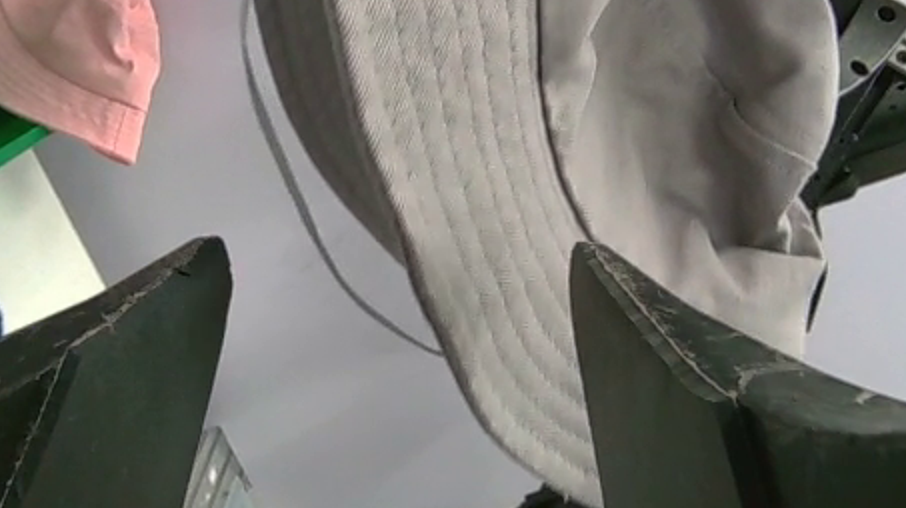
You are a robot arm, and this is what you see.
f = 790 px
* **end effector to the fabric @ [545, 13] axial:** 1.9in.
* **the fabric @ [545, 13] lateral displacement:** Right: 1.2in.
